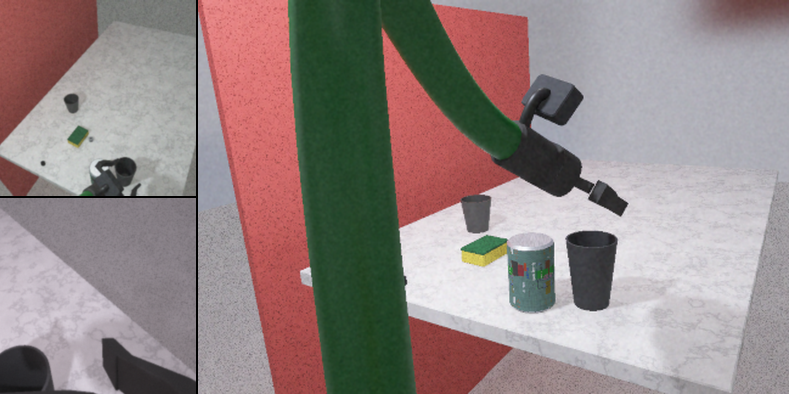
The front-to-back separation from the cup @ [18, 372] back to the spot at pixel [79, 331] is 13.4 cm.
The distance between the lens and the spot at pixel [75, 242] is 235.0 cm.
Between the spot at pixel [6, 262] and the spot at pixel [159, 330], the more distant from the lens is the spot at pixel [159, 330].
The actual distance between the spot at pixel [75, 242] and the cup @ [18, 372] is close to 217.8 cm.
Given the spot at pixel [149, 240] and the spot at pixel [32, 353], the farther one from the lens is the spot at pixel [149, 240].
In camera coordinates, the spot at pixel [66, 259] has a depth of 212.3 cm.
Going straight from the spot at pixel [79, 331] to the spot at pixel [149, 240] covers 196.9 cm.
